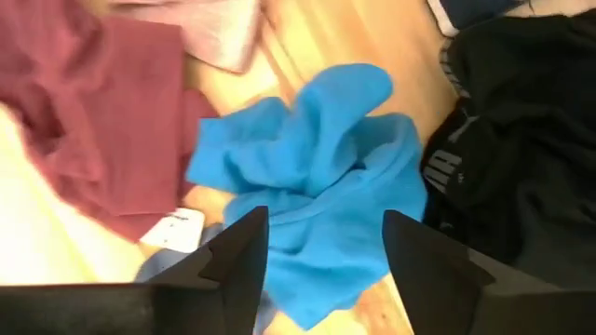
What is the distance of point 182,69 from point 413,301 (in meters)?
0.21

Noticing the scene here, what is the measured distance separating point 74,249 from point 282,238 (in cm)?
20.8

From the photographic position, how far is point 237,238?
0.256 ft

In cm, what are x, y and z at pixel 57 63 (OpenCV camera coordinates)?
(-15.5, -6.8, 19.2)

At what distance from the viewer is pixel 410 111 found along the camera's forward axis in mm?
257

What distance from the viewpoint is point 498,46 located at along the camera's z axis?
185 mm

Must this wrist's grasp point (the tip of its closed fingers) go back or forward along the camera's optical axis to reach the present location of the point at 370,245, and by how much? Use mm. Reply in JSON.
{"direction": "forward", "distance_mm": 54}

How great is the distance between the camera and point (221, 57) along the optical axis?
0.24m

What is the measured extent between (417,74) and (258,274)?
229 millimetres

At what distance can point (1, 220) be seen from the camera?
0.823 ft

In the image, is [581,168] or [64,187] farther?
[64,187]

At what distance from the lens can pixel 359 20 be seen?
24.8 centimetres

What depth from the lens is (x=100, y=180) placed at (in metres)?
0.22

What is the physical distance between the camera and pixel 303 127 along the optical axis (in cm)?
16.7

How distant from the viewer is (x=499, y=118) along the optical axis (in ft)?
0.65

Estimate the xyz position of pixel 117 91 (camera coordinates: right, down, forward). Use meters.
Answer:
(-0.123, -0.054, 0.204)

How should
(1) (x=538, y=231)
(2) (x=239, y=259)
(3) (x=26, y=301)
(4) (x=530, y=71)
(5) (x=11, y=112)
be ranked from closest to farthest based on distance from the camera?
(3) (x=26, y=301) → (2) (x=239, y=259) → (1) (x=538, y=231) → (4) (x=530, y=71) → (5) (x=11, y=112)

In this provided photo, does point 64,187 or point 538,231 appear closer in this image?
point 538,231

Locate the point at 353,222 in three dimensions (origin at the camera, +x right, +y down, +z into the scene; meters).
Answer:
(0.029, 0.028, 0.163)

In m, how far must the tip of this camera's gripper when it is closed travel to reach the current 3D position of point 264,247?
0.03

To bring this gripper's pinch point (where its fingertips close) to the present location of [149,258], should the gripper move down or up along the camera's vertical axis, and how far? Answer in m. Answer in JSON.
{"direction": "down", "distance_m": 0.057}

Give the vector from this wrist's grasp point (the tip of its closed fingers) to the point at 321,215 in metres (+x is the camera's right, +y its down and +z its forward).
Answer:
(0.001, 0.005, 0.049)

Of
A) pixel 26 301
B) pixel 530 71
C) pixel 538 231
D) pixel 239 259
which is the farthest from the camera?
pixel 530 71

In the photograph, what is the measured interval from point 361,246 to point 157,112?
0.17 m

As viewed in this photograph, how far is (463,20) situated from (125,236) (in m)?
0.33

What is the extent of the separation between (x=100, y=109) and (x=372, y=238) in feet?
0.64

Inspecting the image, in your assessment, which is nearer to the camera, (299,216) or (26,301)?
(26,301)
